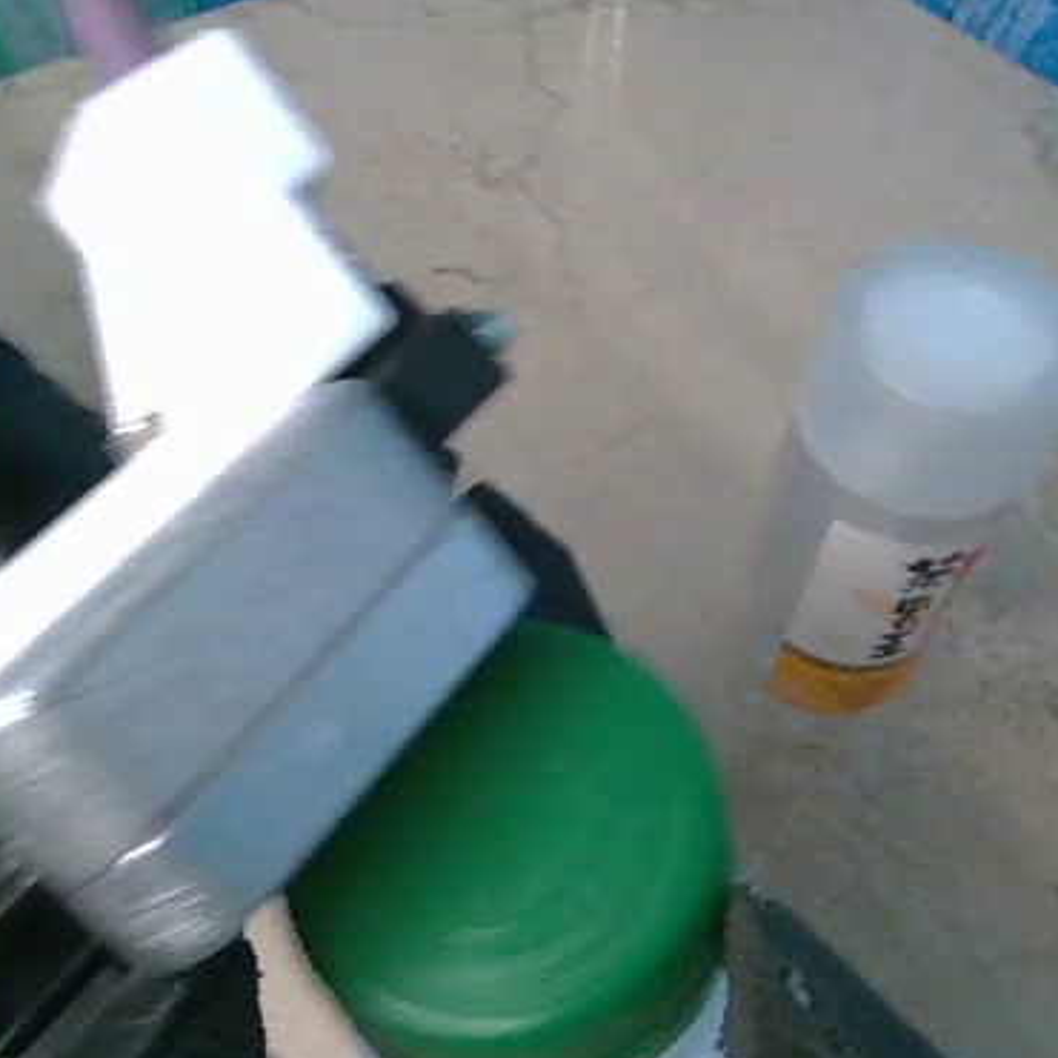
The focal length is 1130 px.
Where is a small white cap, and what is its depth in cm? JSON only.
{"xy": [950, 373], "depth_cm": 23.7}
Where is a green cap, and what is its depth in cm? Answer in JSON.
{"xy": [507, 919], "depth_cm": 8.7}
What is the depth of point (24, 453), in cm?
15.4
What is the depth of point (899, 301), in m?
0.247
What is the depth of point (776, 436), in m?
0.427
